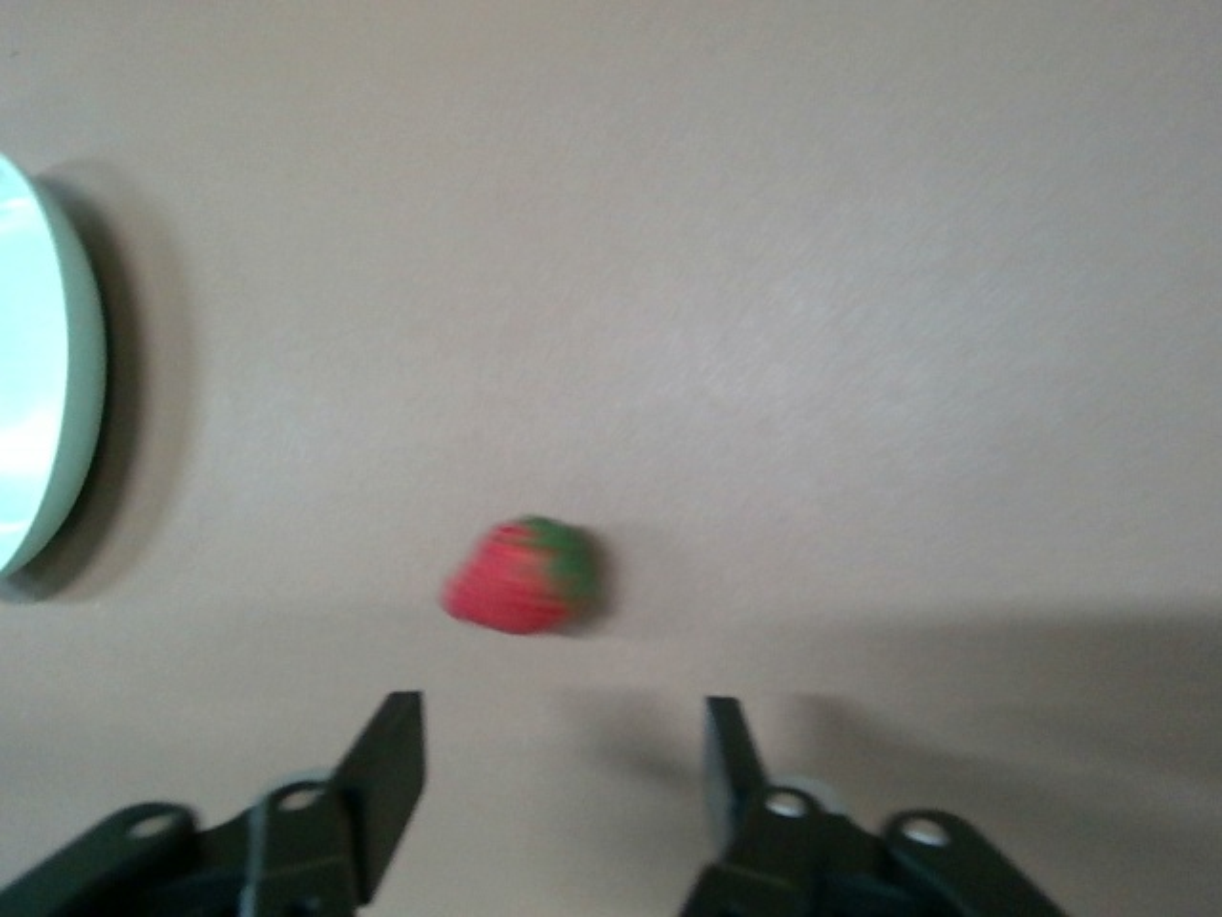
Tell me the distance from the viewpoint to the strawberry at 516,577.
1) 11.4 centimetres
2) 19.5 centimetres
2) 19.5 centimetres
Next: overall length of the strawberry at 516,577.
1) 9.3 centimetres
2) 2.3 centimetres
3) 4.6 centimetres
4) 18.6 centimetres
3) 4.6 centimetres
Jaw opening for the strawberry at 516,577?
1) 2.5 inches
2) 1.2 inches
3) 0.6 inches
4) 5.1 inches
2) 1.2 inches
